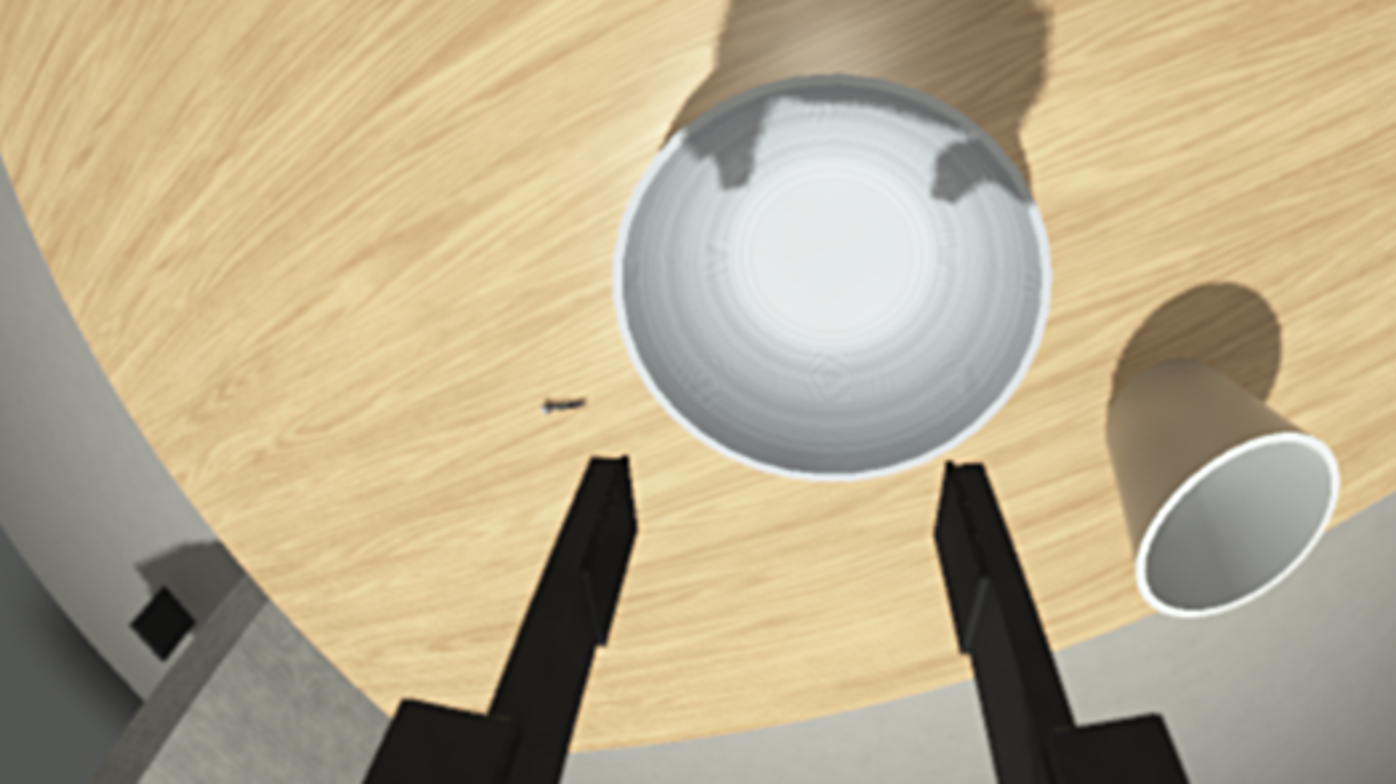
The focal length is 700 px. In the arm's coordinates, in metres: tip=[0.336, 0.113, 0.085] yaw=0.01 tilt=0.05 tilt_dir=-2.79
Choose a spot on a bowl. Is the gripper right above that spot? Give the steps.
Bowl: at (830, 277)
Spot straight below the gripper: (807, 264)
Error right in the image: about 0.009 m
Error up in the image: about -0.005 m
Image right, in the arm's axes = (cos(yaw), sin(yaw)) = (cos(0.01), sin(0.01)) = (1.000, 0.010)
Image up, in the arm's axes = (-sin(yaw), cos(yaw)) = (-0.010, 1.000)
Move = error right * image right + error up * image up = 0.009 * (1.000, 0.010) + (-0.005) * (-0.010, 1.000) = (0.009, -0.005) m
Target = tip + move = (0.336, 0.113) + (0.009, -0.005) = (0.345, 0.108) m
Distance to move = sqrt(0.009^2 + (-0.005)^2) = 0.010 m
Lined up (within 0.02 m)? 0.010 < 0.02, so yes
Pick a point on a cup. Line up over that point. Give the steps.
Cup: at (1232, 506)
Spot straight below the gripper: (807, 264)
Error right in the image: about 0.187 m
Error up in the image: about -0.088 m
Image right, in the arm's axes = (cos(yaw), sin(yaw)) = (cos(0.01), sin(0.01)) = (1.000, 0.010)
Image up, in the arm's axes = (-sin(yaw), cos(yaw)) = (-0.010, 1.000)
Move = error right * image right + error up * image up = 0.187 * (1.000, 0.010) + (-0.088) * (-0.010, 1.000) = (0.188, -0.086) m
Target = tip + move = (0.336, 0.113) + (0.188, -0.086) = (0.524, 0.027) m
Distance to move = sqrt(0.188^2 + (-0.086)^2) = 0.207 m
Lined up to begin with (within 0.02 m)? 0.207 >= 0.02, so no
